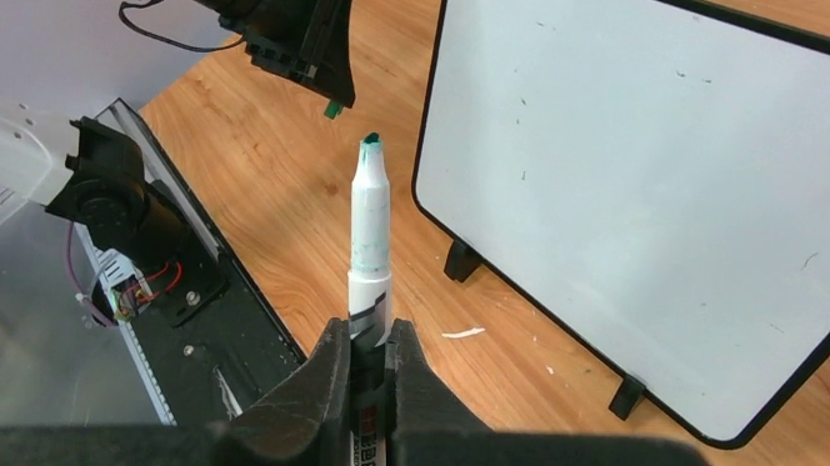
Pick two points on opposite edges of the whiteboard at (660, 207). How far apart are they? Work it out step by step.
Actual size ≈ 20.8 cm
Edges: (615, 366), (719, 8)
Size in pixels = √((719 - 615)² + (366 - 8)²) = 373 px
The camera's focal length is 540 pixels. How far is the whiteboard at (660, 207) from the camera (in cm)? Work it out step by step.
Distance from the camera = focal length · actual size / size in pixels = 540 · 20.8 / 373 = 30.1 cm
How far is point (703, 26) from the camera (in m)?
0.246
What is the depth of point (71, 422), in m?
0.506
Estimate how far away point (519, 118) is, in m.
0.346
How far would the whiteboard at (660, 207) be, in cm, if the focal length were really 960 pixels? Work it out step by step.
Distance from the camera = focal length · actual size / size in pixels = 960 · 20.8 / 373 = 53.5 cm
